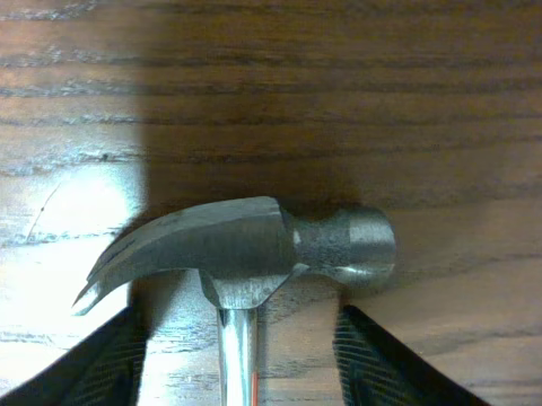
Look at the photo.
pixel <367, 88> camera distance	8 centimetres
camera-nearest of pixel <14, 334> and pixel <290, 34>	Pixel <290, 34>
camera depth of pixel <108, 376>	7 centimetres
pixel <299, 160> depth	8 centimetres
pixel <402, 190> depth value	9 centimetres
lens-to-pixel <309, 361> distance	11 centimetres
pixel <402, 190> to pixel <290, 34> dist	4 centimetres
